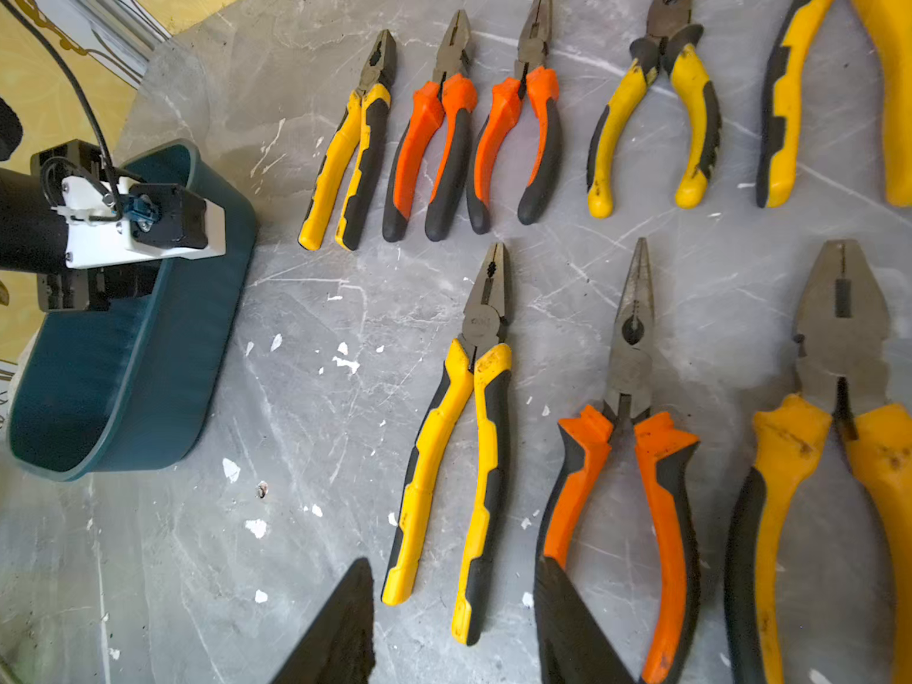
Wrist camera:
L/R of the yellow-and-black pliers @ (665, 47) w.r.t. gripper - Right.
distance from fingertips to the teal storage box @ (71, 419) - 389 millimetres.
the yellow-and-black pliers @ (665, 47) vertical misalignment, end effector frame - 129 millimetres up.
